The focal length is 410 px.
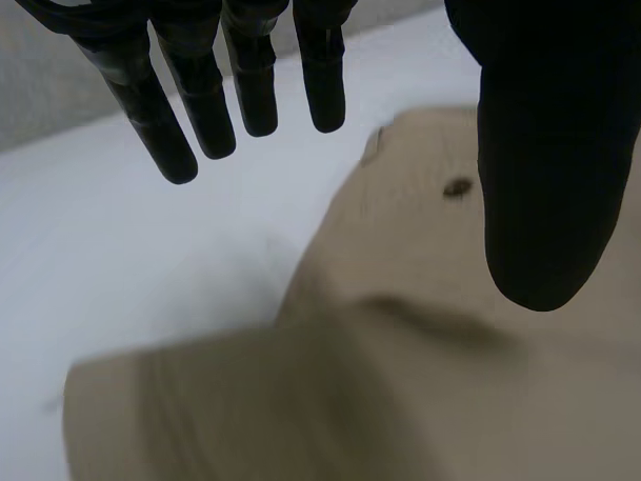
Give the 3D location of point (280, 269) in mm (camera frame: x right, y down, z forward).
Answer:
(-27, 20, 277)

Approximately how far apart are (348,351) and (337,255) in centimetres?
8.1

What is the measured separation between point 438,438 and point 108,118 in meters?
0.69

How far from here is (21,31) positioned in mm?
583

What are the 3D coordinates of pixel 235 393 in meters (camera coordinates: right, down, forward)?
(-0.042, 0.076, 0.204)

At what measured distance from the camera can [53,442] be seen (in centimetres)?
20.3

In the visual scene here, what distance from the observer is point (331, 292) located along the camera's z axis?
0.821ft

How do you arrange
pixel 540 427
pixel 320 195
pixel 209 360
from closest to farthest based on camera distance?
1. pixel 540 427
2. pixel 209 360
3. pixel 320 195

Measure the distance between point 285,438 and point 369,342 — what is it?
0.204ft

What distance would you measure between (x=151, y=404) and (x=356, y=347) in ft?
0.36

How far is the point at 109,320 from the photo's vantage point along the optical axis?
10.57 inches

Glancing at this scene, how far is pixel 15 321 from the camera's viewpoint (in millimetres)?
288

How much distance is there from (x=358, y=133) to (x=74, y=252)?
285 millimetres

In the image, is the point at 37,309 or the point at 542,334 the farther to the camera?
the point at 37,309

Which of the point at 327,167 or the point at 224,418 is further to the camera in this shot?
the point at 327,167

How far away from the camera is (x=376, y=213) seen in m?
0.30

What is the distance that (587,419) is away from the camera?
6.51 inches

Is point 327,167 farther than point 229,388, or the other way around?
point 327,167

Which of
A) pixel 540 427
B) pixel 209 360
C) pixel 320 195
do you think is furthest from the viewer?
pixel 320 195

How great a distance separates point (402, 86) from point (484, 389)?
41.1 cm

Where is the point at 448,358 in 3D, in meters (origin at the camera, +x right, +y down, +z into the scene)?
(0.062, 0.057, 0.198)

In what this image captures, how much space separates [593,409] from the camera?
168 millimetres

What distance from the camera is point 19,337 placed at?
10.76 inches
